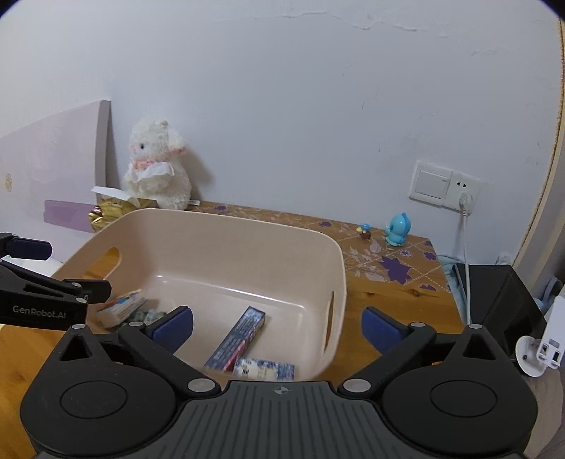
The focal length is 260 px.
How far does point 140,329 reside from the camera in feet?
0.279

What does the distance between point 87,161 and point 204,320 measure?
597 mm

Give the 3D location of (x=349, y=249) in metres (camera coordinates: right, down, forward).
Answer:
(0.132, 0.005, 0.512)

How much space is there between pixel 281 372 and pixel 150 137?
51.4cm

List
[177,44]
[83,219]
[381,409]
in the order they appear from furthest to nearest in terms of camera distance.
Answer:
[83,219]
[177,44]
[381,409]

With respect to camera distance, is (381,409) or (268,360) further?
(268,360)

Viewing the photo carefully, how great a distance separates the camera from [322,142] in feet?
1.721

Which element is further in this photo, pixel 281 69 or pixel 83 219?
pixel 83 219

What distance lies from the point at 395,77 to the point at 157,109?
1.814ft

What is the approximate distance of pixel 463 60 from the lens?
346 millimetres

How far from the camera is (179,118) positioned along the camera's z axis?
54.5 cm

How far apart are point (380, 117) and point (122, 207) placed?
0.559m

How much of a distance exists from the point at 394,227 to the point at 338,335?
1.299 ft

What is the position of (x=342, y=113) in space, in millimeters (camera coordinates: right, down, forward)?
(122, -273, 482)

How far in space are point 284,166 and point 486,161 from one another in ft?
1.576

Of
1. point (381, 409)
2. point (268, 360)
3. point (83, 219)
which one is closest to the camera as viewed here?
point (381, 409)

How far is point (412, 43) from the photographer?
362mm

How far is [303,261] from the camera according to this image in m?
0.337

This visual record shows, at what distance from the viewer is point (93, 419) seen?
0.036m

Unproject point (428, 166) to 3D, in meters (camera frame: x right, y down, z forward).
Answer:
(0.318, -0.175, 0.494)

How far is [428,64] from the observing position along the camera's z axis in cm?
37.8

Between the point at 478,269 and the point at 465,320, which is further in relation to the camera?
the point at 478,269

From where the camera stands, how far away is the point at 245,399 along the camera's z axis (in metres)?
0.052
